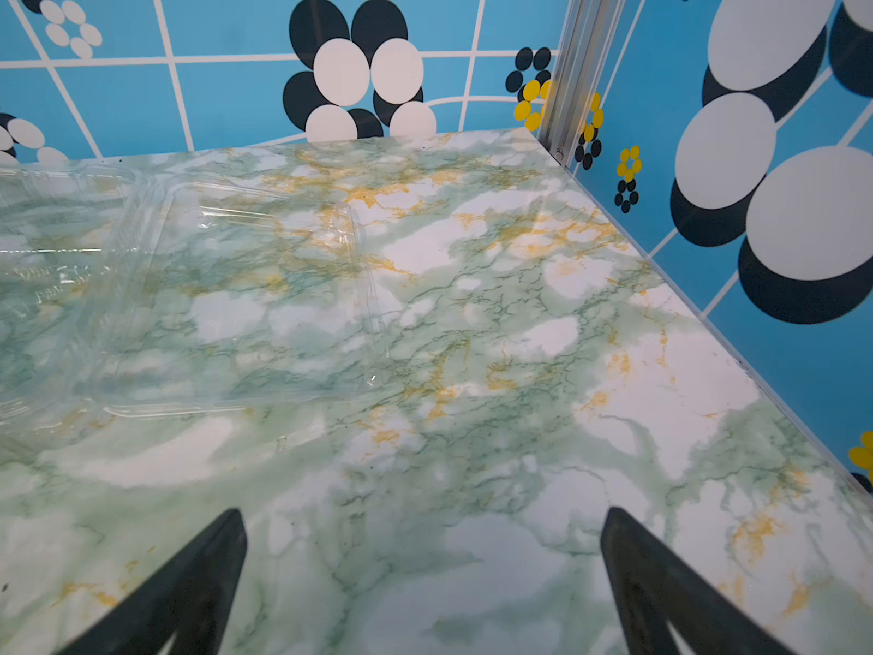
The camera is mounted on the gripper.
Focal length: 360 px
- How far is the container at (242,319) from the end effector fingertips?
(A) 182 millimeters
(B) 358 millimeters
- (A)
